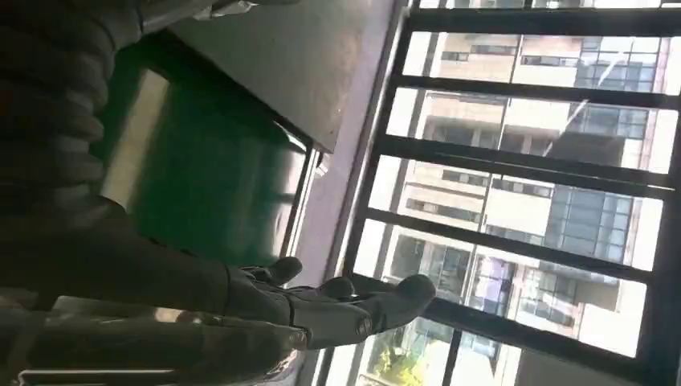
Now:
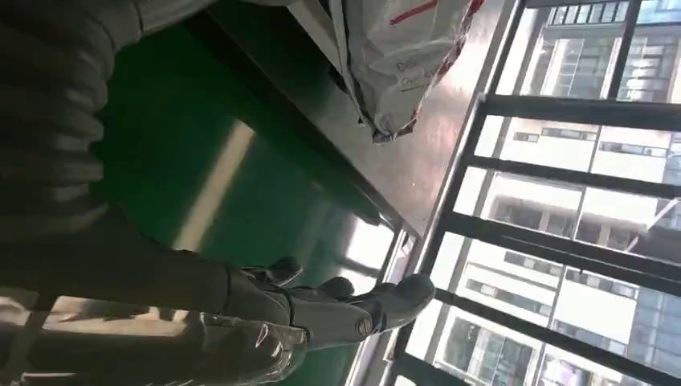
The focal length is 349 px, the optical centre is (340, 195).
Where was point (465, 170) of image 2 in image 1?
[395, 91]
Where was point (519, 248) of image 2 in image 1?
[451, 164]
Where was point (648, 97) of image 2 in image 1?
[563, 4]
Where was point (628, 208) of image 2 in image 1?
[545, 115]
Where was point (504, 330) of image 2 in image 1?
[443, 239]
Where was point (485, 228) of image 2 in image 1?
[419, 148]
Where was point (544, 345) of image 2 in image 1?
[475, 247]
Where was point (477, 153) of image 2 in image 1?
[406, 72]
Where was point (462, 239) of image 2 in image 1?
[398, 161]
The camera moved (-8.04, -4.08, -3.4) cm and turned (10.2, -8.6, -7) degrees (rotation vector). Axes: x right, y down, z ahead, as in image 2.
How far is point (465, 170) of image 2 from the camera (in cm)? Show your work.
Match in image 1: (395, 91)
Lens distortion: small
Corrected for the turn = (395, 91) rotated by (-10.2, 8.6, 7) degrees = (456, 164)
Parallax in x = 456 - 465 = -9 px, too small to triangulate
Depth by eye ≈ 347.4 cm
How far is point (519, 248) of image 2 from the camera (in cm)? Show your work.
Match in image 1: (451, 164)
Lens distortion: small
Corrected for the turn = (451, 164) rotated by (-10.2, 8.6, 7) degrees = (512, 244)
Parallax in x = 512 - 519 = -7 px, too small to triangulate
Depth by eye ≈ 295.7 cm
